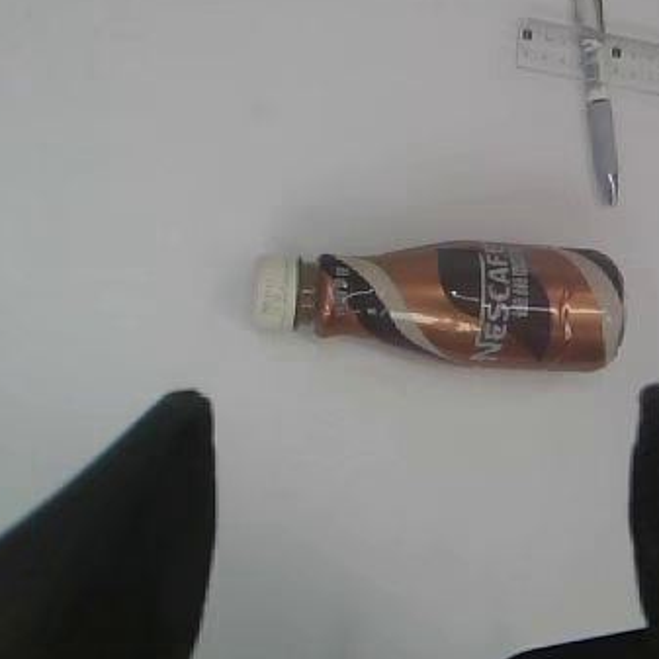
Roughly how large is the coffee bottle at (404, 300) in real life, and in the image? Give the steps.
Real size: about 16.2 cm
Opposite edges: (255, 292), (625, 312)
Size in the image = sqrt((625 - 255)^2 + (312 - 292)^2) = 371 px
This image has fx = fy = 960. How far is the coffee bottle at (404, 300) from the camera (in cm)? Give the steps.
Depth = focal length * real size / size in the image = 960 * 16.2 / 371 = 41.9 cm
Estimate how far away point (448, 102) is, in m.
0.488
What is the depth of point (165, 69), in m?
0.460
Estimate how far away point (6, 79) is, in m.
0.443
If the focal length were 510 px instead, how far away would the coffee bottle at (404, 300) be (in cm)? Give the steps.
Depth = focal length * real size / size in the image = 510 * 16.2 / 371 = 22.3 cm
